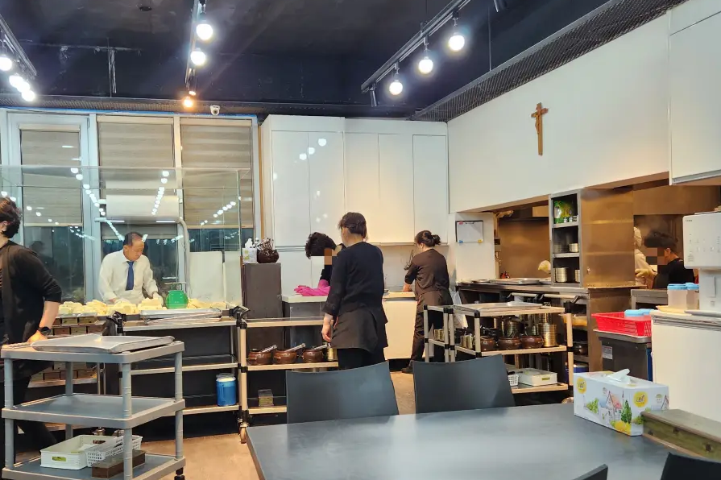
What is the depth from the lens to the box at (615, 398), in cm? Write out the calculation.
Edge pixels: (575, 373), (666, 408)
Actual size parallel to the image plane ≈ 27.5 cm
Apparent size = √((666 − 575)² + (408 − 373)²) = 97 px
Focal length ≈ 640 px
Depth = focal length × actual size / apparent size = 640 × 27.5 / 97 = 181.4 cm
